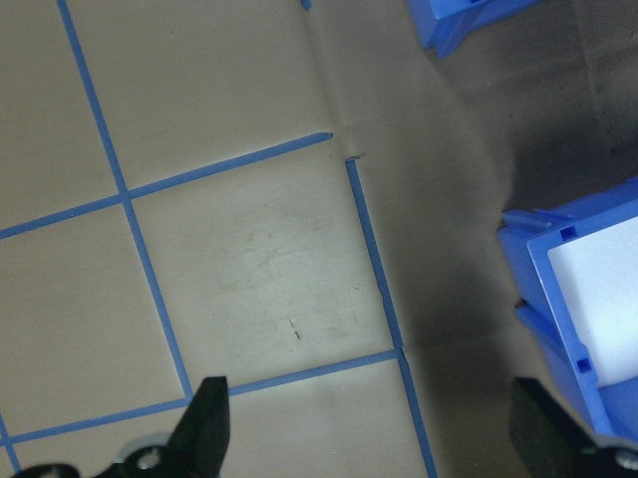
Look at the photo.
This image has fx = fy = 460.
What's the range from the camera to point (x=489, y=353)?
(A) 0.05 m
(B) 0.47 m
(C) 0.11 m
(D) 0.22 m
B
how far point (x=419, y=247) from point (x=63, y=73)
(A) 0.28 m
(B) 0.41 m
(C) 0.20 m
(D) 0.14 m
B
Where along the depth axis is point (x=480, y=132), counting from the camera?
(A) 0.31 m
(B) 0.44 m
B
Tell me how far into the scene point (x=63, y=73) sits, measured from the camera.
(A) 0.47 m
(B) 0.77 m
A
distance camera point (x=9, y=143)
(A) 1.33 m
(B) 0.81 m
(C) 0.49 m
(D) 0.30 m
C
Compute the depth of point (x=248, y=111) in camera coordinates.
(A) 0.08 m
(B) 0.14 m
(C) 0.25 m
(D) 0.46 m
D
